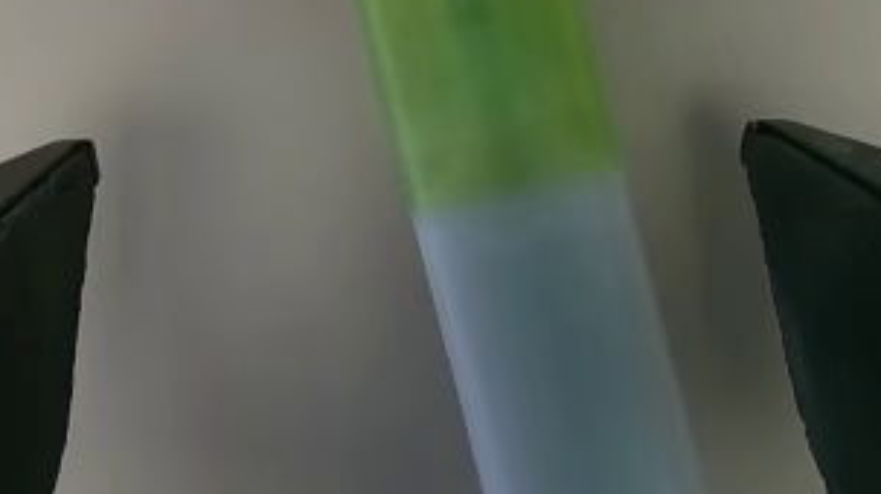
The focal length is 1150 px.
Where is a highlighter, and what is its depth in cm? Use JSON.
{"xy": [524, 257], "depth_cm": 13.2}
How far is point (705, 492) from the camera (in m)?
0.130
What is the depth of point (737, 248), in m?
0.134
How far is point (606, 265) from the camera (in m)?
0.131
